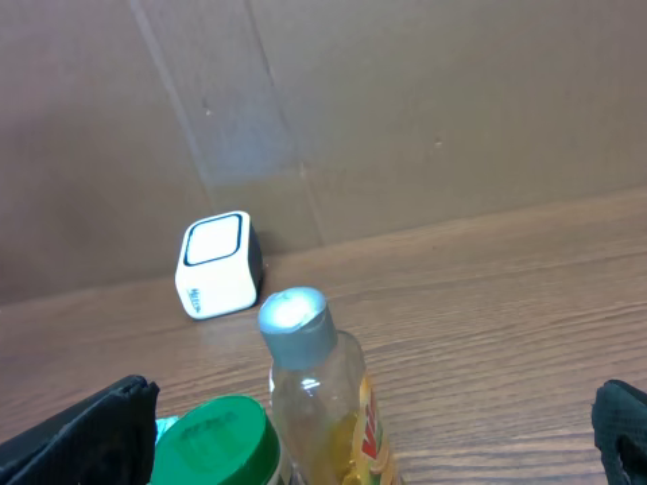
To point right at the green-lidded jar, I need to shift 3.6 inches left and 5.0 inches down.
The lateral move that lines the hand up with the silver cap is 1.5 inches left.
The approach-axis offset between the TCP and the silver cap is 3.2 inches.
